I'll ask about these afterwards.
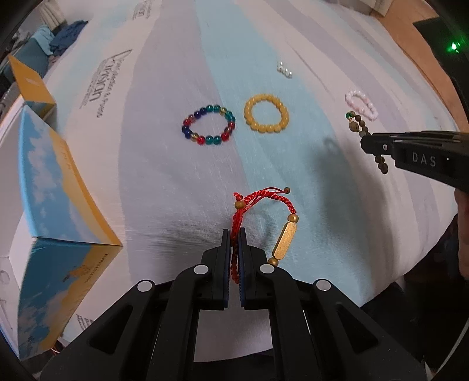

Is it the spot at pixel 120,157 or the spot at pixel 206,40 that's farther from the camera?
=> the spot at pixel 206,40
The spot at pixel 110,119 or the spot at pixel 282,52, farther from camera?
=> the spot at pixel 282,52
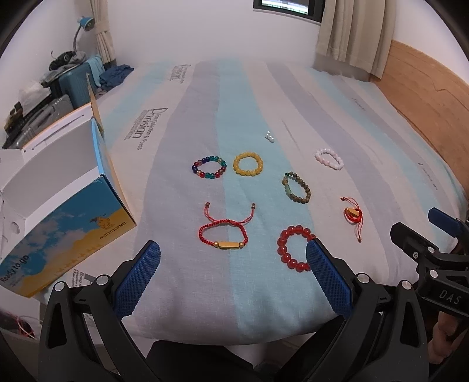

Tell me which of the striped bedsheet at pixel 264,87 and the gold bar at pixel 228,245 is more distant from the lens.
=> the striped bedsheet
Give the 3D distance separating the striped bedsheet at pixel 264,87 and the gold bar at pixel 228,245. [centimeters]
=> 74 cm
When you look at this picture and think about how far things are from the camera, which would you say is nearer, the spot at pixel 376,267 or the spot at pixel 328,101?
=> the spot at pixel 376,267
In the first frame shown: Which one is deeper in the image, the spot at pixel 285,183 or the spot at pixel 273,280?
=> the spot at pixel 285,183
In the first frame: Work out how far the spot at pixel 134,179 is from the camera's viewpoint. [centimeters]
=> 19 cm
